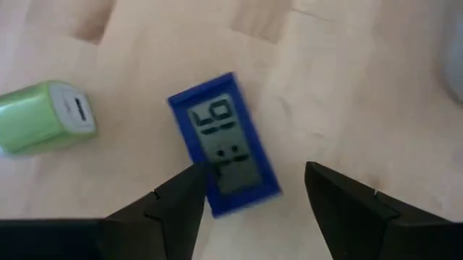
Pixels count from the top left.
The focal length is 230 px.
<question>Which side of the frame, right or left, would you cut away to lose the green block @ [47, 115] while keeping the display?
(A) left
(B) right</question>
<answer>A</answer>
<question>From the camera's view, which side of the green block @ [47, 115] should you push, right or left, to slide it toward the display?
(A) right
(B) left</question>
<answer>B</answer>
